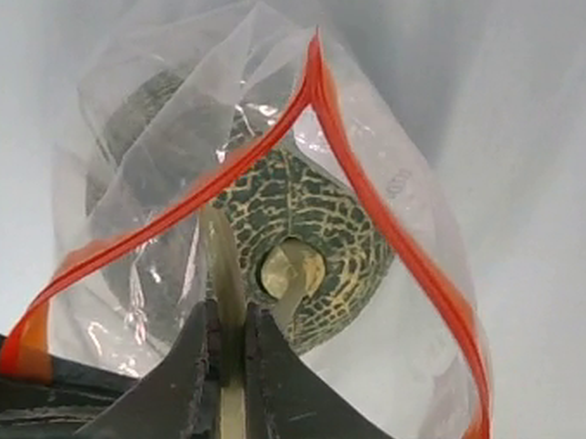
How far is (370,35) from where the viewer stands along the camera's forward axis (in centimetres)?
30.3

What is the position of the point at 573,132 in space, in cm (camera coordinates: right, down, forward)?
(11.7, -3.7, 29.1)

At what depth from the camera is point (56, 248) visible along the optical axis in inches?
15.20

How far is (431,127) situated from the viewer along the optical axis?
1.006 ft

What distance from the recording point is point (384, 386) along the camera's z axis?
336 mm

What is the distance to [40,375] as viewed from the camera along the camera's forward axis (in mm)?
172

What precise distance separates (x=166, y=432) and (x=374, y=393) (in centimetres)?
27.4

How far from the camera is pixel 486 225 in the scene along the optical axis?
0.312 m

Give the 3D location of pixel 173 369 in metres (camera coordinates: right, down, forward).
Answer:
(-0.019, 0.023, 0.100)

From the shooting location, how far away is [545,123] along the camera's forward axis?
11.52 inches

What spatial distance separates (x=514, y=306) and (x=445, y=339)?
0.116 feet

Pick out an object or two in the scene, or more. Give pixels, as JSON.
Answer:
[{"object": "melon toy", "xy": [324, 222]}]

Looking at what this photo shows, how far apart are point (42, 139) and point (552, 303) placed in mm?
281

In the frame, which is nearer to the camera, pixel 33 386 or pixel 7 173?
pixel 33 386

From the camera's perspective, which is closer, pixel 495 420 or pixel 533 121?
pixel 533 121

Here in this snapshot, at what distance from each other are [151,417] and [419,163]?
0.794 feet

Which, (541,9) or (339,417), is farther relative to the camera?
(541,9)

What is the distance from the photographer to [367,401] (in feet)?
1.112
